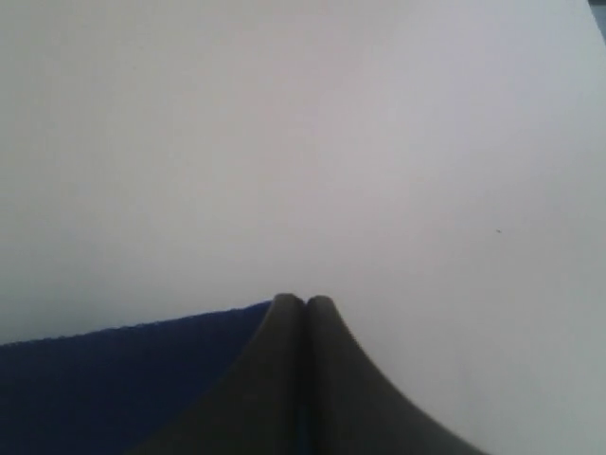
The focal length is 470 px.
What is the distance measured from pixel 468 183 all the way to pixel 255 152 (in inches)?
4.36

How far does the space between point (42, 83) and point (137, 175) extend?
6.8 cm

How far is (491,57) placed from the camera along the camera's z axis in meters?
0.278

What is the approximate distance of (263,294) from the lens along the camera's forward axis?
0.206 meters

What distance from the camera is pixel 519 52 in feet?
0.925

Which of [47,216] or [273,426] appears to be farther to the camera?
[47,216]

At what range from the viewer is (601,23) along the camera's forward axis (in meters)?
0.301

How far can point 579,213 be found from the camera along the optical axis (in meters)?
0.244

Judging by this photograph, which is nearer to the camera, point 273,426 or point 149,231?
point 273,426

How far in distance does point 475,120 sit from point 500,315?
4.16 inches

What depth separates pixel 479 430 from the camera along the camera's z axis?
7.72 inches

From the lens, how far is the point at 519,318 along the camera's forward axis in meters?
0.217

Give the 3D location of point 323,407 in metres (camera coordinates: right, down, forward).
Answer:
(0.003, 0.030, 0.071)

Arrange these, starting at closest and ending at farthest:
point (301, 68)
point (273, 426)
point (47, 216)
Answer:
point (273, 426) < point (47, 216) < point (301, 68)

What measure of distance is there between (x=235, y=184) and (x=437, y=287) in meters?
0.107

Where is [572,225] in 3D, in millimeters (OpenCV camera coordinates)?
(138, 9, 241)

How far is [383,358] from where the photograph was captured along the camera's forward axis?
20.2cm

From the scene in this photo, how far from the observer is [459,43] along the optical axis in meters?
0.278

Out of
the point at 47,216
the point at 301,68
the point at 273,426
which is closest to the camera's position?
the point at 273,426

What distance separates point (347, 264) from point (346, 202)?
0.104 ft

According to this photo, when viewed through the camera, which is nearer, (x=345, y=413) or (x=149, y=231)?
(x=345, y=413)

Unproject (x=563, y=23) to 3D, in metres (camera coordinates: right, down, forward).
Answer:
(0.165, -0.116, 0.296)

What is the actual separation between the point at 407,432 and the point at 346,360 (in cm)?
2.2
